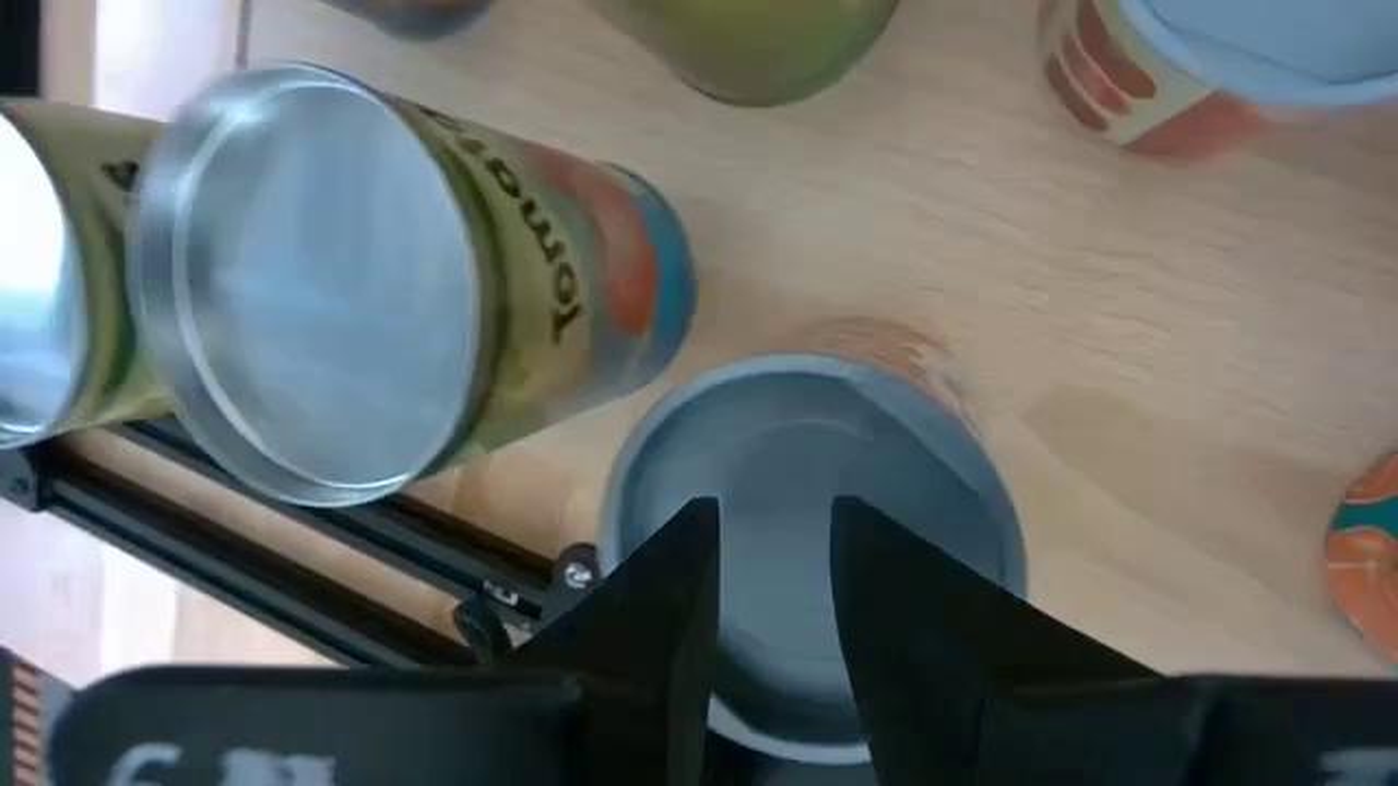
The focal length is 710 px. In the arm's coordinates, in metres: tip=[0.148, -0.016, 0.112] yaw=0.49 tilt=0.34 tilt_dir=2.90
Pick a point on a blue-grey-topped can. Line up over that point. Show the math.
Blue-grey-topped can: pixel (826, 433)
Spot straight below the gripper: (783, 501)
Offset right in the image ≈ 0.007 m
Offset up in the image ≈ 0.012 m
Image right, in the arm's axes = (cos(yaw), sin(yaw)) = (cos(0.49), sin(0.49)) = (0.882, 0.471)
Image up, in the arm's axes = (-sin(yaw), cos(yaw)) = (-0.471, 0.882)
Move = offset right × image right + offset up × image up = 0.007 × (0.882, 0.471) + 0.012 × (-0.471, 0.882) = (0.001, 0.014) m
Target = tip + move = (0.148, -0.016) + (0.001, 0.014) = (0.149, -0.002) m
Distance to move = √(0.001² + 0.014²) = 0.014 m
Lined up before the move (within 0.02 m)? 0.014 < 0.02, so yes
